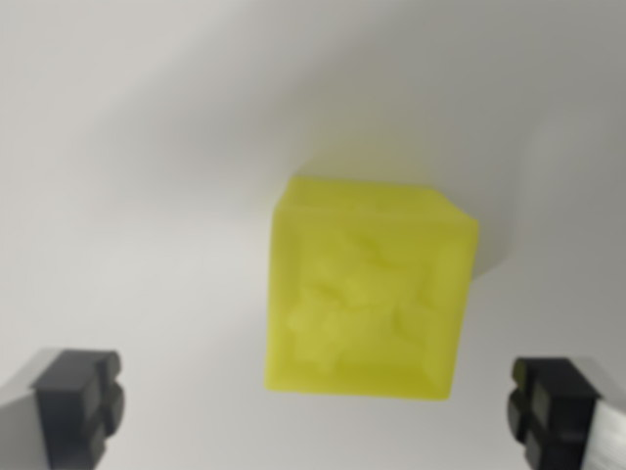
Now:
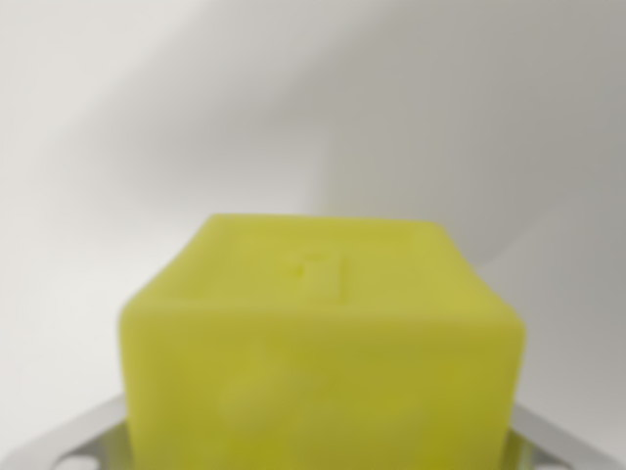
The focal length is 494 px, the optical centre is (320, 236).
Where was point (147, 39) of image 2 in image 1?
[217, 49]
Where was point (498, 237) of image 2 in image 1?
[511, 238]
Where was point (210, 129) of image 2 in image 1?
[265, 130]
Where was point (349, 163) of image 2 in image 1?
[385, 166]
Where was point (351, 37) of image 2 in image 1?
[395, 57]
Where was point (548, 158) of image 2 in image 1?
[559, 170]
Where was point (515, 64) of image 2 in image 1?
[536, 87]
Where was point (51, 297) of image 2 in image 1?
[110, 272]
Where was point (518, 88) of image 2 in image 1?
[537, 109]
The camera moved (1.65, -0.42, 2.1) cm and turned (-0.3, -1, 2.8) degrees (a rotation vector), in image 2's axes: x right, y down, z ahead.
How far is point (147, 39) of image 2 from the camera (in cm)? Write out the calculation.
In image 1: (217, 49)
Lens distortion: small
Corrected for the turn = (217, 49) rotated by (0.3, 1, -2.8) degrees = (217, 52)
Shift in x = 217 − 147 = 70 px
Pixels from centre = 217 − 320 = -103 px
Depth = (focal length × move right − pixels from centre × move ahead) ÷ shift = (494 × 1.65 − (-103) × 2.1) ÷ 70 = (815.1 − (-216.3)) ÷ 70 = 1031.4 ÷ 70 = 14.7 cm
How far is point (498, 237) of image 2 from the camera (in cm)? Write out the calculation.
In image 1: (511, 238)
Lens distortion: small
Corrected for the turn = (511, 238) rotated by (0.3, 1, -2.8) degrees = (521, 226)
Shift in x = 521 − 498 = 23 px
Pixels from centre = 521 − 320 = 201 px
Depth = (focal length × move right − pixels from centre × move ahead) ÷ shift = (494 × 1.65 − 201 × 2.1) ÷ 23 = (815.1 − 422.1) ÷ 23 = 393 ÷ 23 = 17.1 cm
